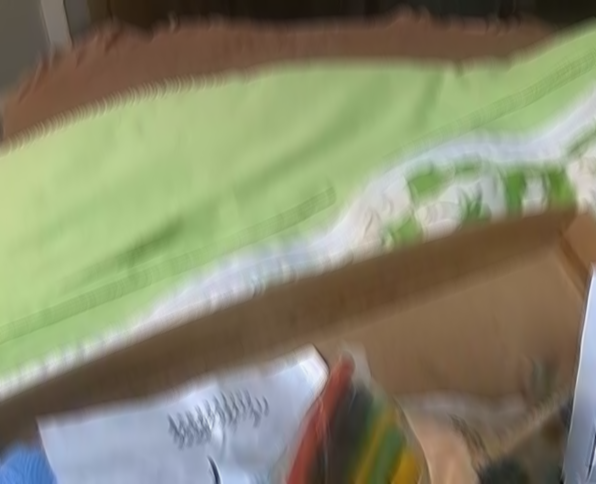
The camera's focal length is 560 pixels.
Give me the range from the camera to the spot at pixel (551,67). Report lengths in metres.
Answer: Approx. 0.307 m.
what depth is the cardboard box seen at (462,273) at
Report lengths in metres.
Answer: Approx. 0.246 m.
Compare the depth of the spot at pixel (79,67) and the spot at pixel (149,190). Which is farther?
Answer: The spot at pixel (79,67).
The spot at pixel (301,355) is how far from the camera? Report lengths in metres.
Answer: Approx. 0.223 m.
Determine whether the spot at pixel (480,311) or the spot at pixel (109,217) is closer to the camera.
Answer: The spot at pixel (480,311).
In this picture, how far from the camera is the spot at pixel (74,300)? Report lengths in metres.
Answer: Approx. 0.258 m.
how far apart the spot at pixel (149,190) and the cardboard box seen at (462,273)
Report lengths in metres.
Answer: Approx. 0.166 m.
